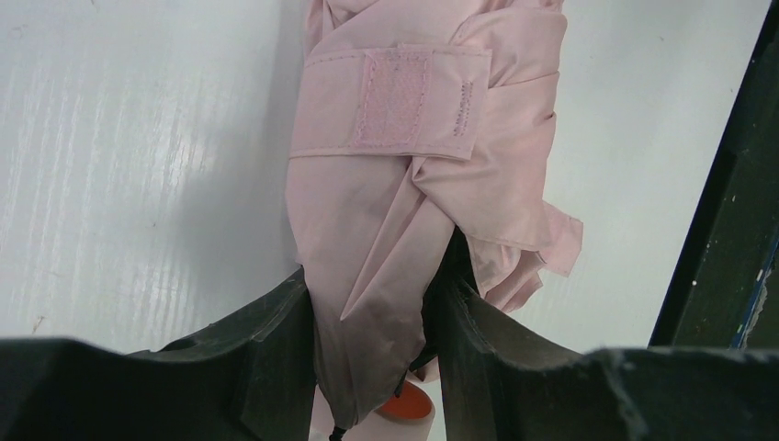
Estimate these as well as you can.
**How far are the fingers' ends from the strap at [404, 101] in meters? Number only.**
0.070

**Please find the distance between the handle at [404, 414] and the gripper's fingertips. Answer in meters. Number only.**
0.050

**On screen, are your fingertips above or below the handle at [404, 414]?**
above

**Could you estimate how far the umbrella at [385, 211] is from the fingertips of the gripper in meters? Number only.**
0.052

